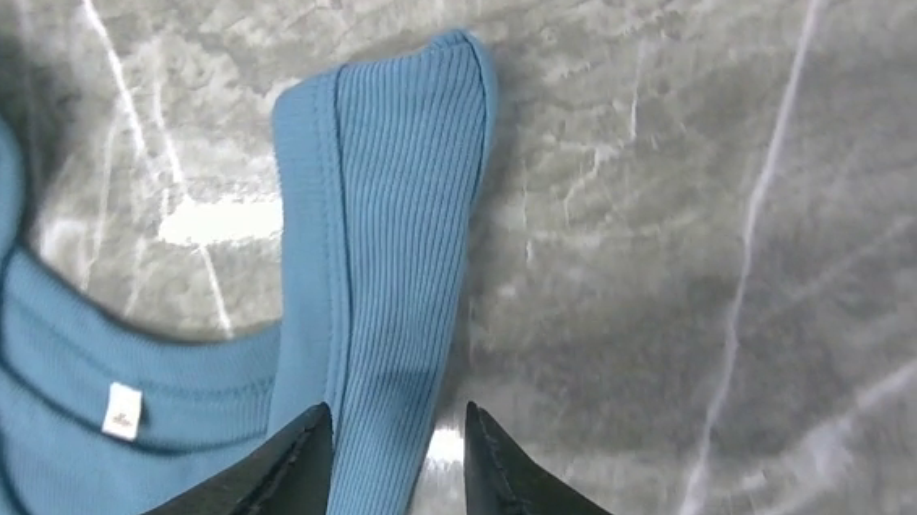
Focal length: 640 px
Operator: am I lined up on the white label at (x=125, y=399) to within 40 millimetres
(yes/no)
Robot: no
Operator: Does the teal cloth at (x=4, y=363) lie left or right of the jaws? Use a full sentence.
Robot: Relative to my fingers, the teal cloth at (x=4, y=363) is on my left.
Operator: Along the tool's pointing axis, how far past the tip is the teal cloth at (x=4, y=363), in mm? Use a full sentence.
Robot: The approach depth from the fingertips to the teal cloth at (x=4, y=363) is about 45 millimetres.
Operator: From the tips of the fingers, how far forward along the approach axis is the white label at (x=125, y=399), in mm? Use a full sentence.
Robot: The forward offset of the white label at (x=125, y=399) from the gripper's fingertips along the tool axis is 31 millimetres.
